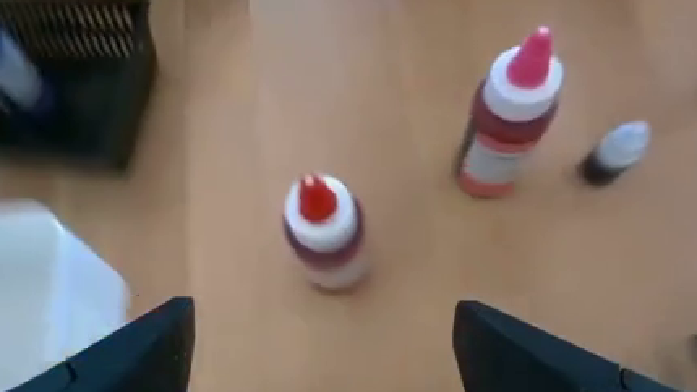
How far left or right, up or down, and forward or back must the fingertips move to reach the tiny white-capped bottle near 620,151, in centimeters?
right 15.6cm, then up 0.6cm, then forward 15.3cm

